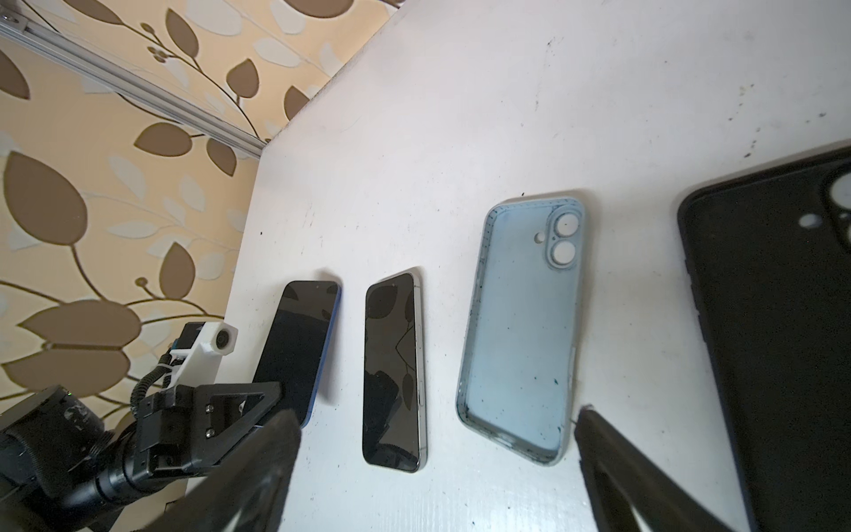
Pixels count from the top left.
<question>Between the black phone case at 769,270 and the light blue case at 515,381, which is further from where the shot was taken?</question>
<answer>Farther: the light blue case</answer>
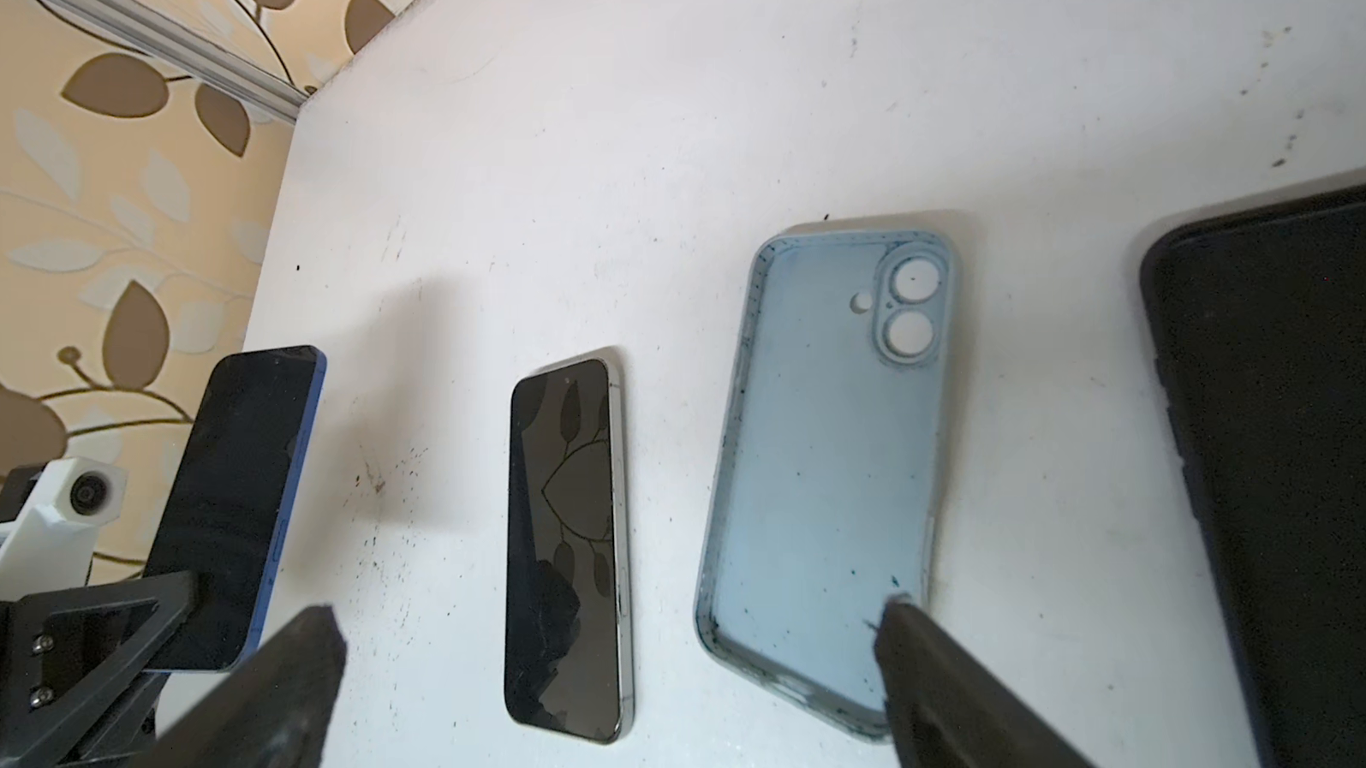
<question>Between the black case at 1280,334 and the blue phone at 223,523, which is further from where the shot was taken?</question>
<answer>Farther: the blue phone</answer>
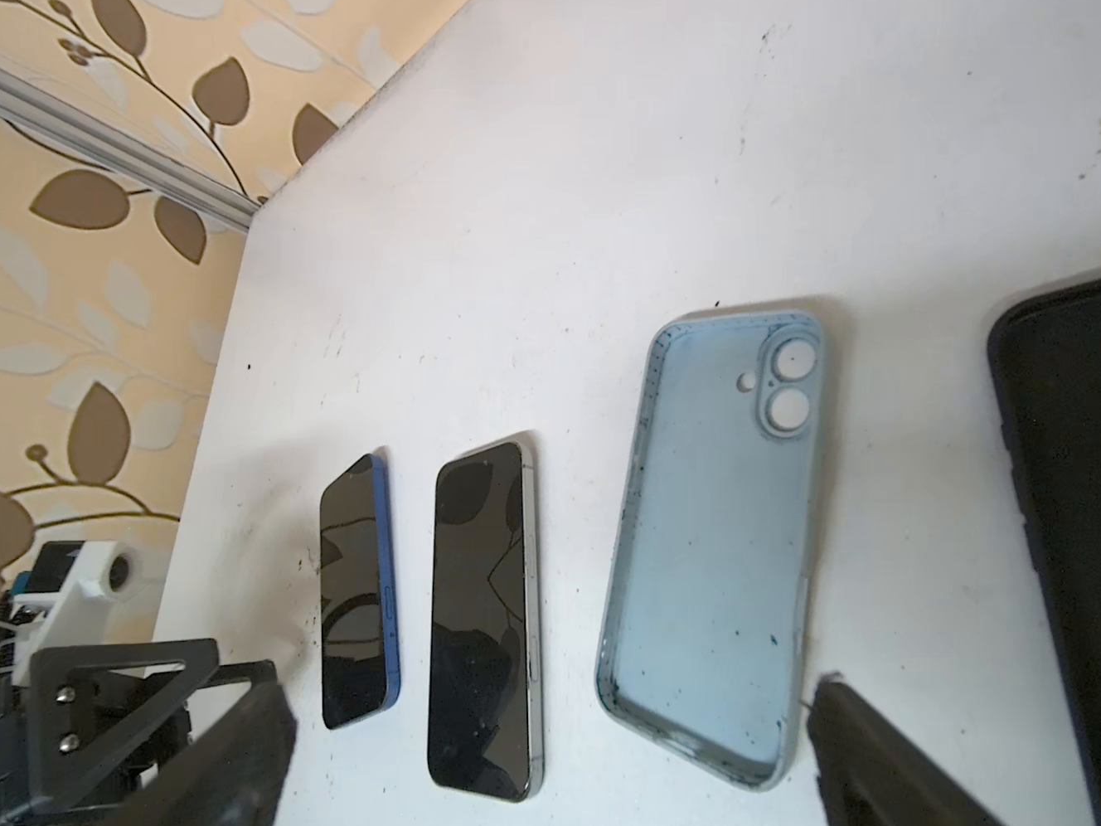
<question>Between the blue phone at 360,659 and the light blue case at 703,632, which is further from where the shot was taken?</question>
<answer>Farther: the blue phone</answer>
